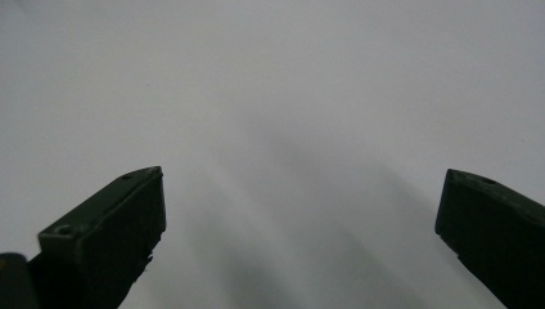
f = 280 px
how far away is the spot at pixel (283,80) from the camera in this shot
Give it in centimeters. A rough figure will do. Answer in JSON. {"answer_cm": 18}
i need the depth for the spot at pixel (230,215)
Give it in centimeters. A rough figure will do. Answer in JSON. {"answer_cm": 13}
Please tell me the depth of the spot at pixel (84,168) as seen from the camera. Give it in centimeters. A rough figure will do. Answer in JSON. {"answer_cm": 15}
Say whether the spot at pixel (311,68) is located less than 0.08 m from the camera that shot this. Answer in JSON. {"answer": false}
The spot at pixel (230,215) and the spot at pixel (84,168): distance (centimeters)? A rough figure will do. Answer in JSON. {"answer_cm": 9}
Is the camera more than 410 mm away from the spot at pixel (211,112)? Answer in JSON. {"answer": false}
